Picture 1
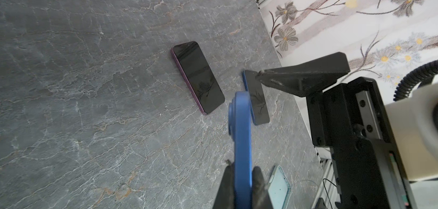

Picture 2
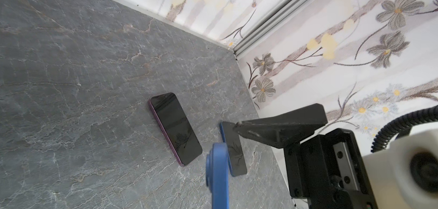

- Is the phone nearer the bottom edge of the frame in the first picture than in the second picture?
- No.
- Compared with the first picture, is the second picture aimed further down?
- No.
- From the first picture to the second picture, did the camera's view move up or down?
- Up.
